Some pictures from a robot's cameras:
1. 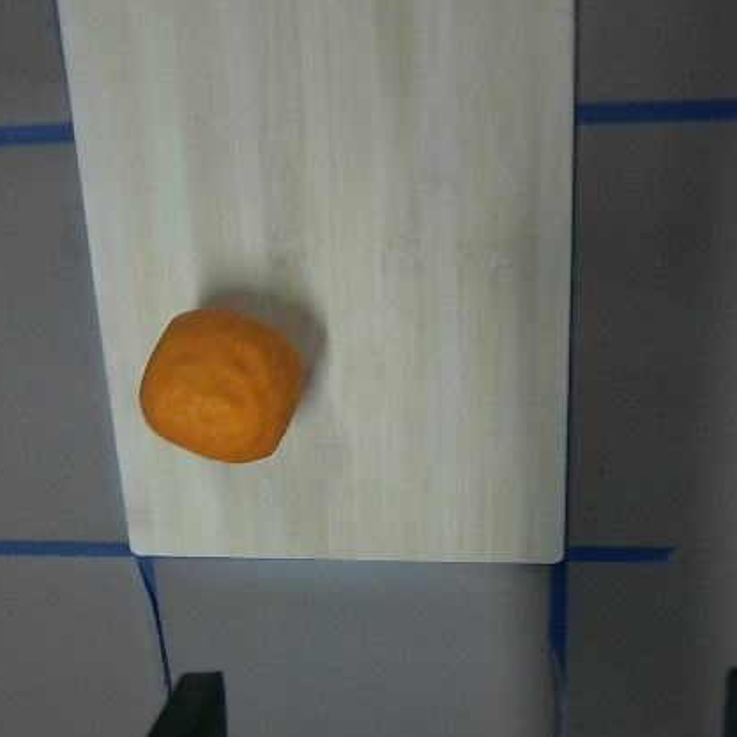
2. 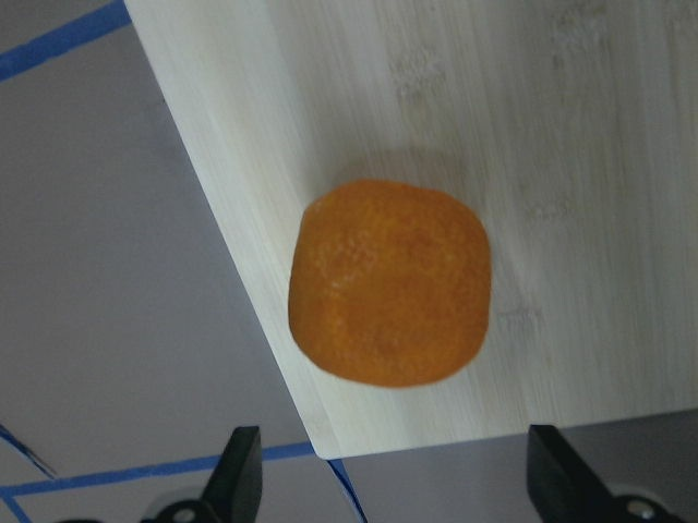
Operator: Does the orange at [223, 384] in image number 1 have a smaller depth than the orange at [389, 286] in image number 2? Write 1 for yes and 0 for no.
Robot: 0
